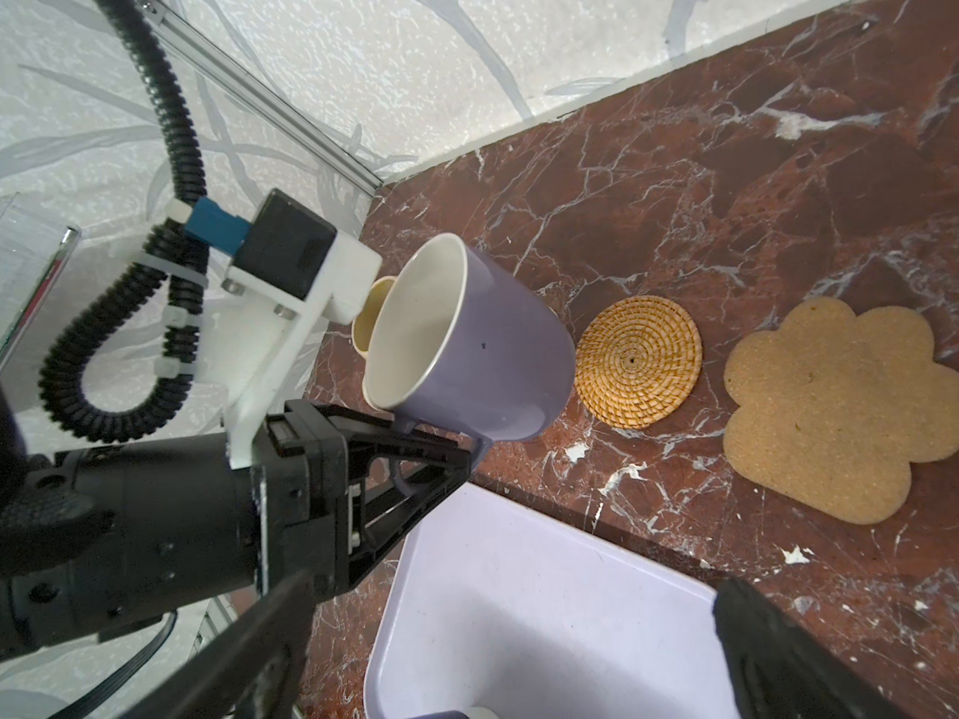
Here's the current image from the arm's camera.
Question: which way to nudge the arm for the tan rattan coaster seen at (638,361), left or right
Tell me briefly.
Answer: Right.

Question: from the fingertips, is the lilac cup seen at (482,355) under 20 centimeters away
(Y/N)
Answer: Y

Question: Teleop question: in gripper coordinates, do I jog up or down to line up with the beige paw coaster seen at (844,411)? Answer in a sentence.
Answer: In gripper coordinates, the vertical direction toward the beige paw coaster seen at (844,411) is down.

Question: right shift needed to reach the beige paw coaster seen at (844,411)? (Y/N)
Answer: Y

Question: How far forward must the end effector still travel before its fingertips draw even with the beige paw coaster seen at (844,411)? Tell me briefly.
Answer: Looks like 13.6 centimeters.

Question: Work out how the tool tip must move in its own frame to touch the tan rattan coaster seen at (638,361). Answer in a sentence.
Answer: It's 11.0 centimeters to the right, 6.0 centimeters down and 23.1 centimeters forward in the gripper's frame.

